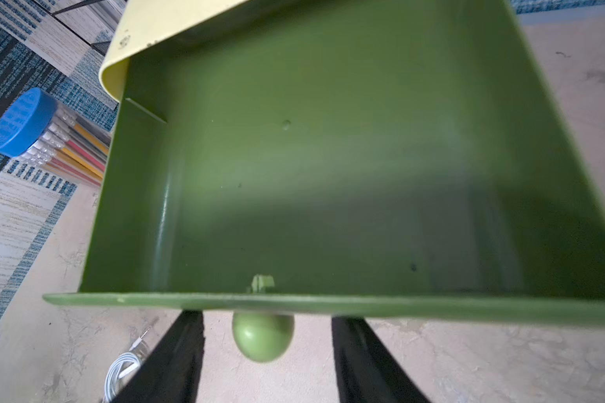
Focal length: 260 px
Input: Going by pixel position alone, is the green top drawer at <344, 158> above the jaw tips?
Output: Yep.
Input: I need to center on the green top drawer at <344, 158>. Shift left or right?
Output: Right!
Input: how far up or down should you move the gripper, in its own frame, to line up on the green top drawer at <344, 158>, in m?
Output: Go 0.034 meters up.
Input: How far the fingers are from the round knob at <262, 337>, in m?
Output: Looks like 0.008 meters.
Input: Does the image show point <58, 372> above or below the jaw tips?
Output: In the image, point <58, 372> is below the jaw tips.
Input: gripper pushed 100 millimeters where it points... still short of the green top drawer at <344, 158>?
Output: nope
